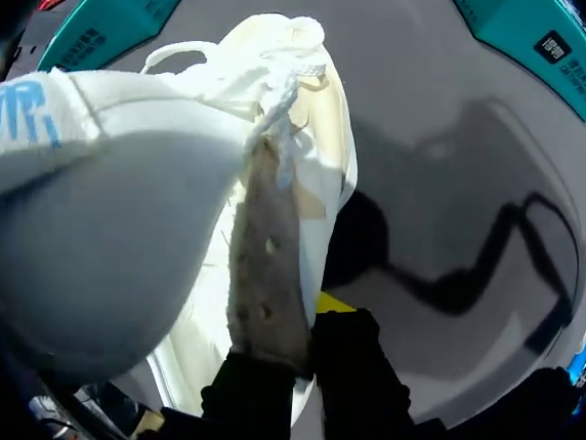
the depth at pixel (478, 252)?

13.1 cm.

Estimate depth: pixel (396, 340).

I'd estimate 14.5 cm.

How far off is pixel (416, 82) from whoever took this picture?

About 13.4 cm from the camera.

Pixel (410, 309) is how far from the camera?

Approximately 14.3 cm.

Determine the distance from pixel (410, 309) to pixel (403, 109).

roughly 15.8 cm

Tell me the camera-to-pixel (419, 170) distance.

About 13.9 cm from the camera.

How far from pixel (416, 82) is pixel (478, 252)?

Straight line: 15.4 cm.

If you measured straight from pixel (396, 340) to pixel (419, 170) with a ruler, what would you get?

Somewhere around 13.7 cm.

